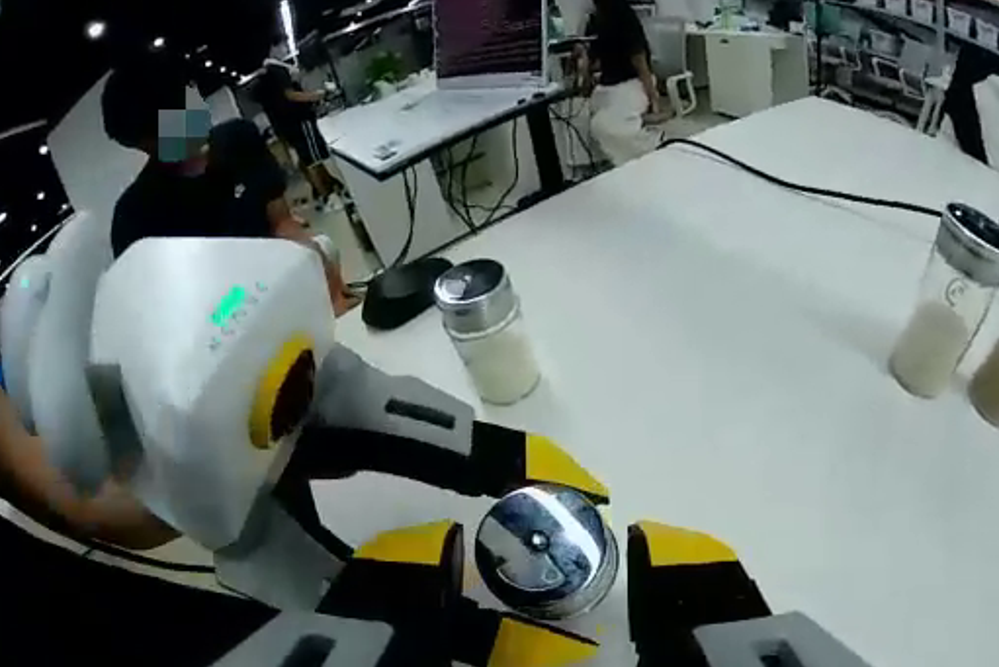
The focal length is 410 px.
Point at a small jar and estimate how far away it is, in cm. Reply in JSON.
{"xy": [477, 302], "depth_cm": 21.8}
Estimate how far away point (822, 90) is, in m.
2.773
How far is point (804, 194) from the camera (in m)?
0.393
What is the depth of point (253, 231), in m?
0.717
